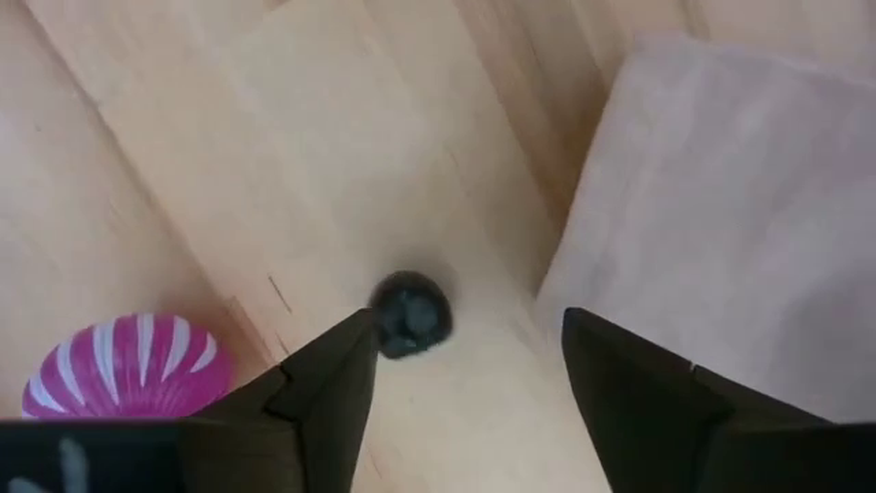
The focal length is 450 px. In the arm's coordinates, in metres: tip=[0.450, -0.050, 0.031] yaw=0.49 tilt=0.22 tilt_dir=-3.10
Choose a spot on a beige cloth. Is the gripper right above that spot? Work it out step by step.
Beige cloth: at (716, 254)
Where the gripper would land: (487, 283)
Offset right in the image ~ 0.056 m
Offset up in the image ~ 0.018 m
Image right, in the arm's axes = (cos(yaw), sin(yaw)) = (cos(0.49), sin(0.49)) = (0.882, 0.471)
Image up, in the arm's axes = (-sin(yaw), cos(yaw)) = (-0.471, 0.882)
Move = offset right * image right + offset up * image up = 0.056 * (0.882, 0.471) + 0.018 * (-0.471, 0.882) = (0.041, 0.042) m
New position = tip + move = (0.450, -0.050) + (0.041, 0.042) = (0.491, -0.008) m
Length of the move = sqrt(0.041**2 + 0.042**2) = 0.059 m
Lined up (within 0.02 m)? 0.059 >= 0.02, so no
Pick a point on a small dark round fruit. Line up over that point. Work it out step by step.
Small dark round fruit: at (408, 301)
Where the gripper would land: (487, 283)
Offset right in the image ~ -0.023 m
Offset up in the image ~ -0.003 m
Image right, in the arm's axes = (cos(yaw), sin(yaw)) = (cos(0.49), sin(0.49)) = (0.882, 0.471)
Image up, in the arm's axes = (-sin(yaw), cos(yaw)) = (-0.471, 0.882)
Move = offset right * image right + offset up * image up = -0.023 * (0.882, 0.471) + (-0.003) * (-0.471, 0.882) = (-0.019, -0.013) m
New position = tip + move = (0.450, -0.050) + (-0.019, -0.013) = (0.431, -0.063) m
Length of the move = sqrt((-0.019)**2 + (-0.013)**2) = 0.023 m
Already lined up (within 0.02 m)? 0.023 >= 0.02, so no
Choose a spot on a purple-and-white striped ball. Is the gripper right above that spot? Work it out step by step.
Purple-and-white striped ball: at (141, 367)
Where the gripper would land: (487, 283)
Offset right in the image ~ -0.095 m
Offset up in the image ~ -0.019 m
Image right, in the arm's axes = (cos(yaw), sin(yaw)) = (cos(0.49), sin(0.49)) = (0.882, 0.471)
Image up, in the arm's axes = (-sin(yaw), cos(yaw)) = (-0.471, 0.882)
Move = offset right * image right + offset up * image up = -0.095 * (0.882, 0.471) + (-0.019) * (-0.471, 0.882) = (-0.075, -0.062) m
New position = tip + move = (0.450, -0.050) + (-0.075, -0.062) = (0.375, -0.112) m
Length of the move = sqrt((-0.075)**2 + (-0.062)**2) = 0.097 m
Lined up (within 0.02 m)? 0.097 >= 0.02, so no
